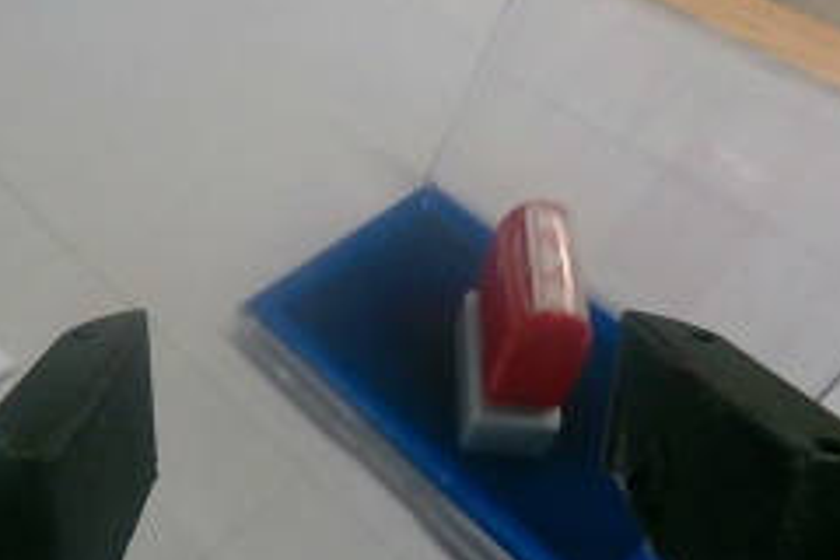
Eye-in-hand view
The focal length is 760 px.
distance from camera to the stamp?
about 17.8 cm
